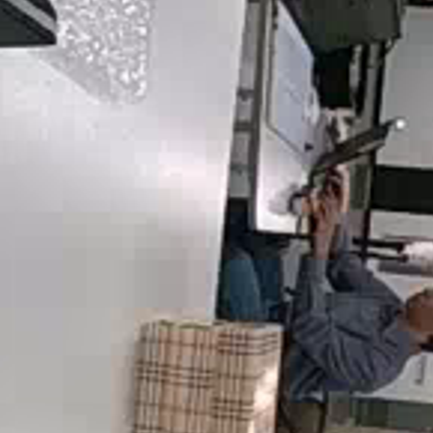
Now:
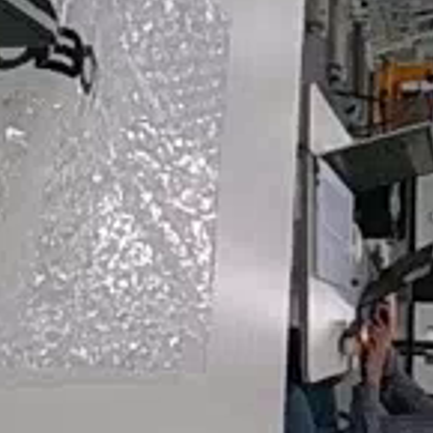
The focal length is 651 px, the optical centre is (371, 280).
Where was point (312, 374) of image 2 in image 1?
[258, 224]
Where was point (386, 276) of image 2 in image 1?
[342, 149]
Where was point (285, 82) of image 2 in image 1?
out of view
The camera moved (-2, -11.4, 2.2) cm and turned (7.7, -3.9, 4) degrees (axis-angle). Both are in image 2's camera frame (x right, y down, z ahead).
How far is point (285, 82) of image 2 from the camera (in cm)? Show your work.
Same point in image 1: out of view, so can't triangulate
Estimated depth ~ 72.0 cm
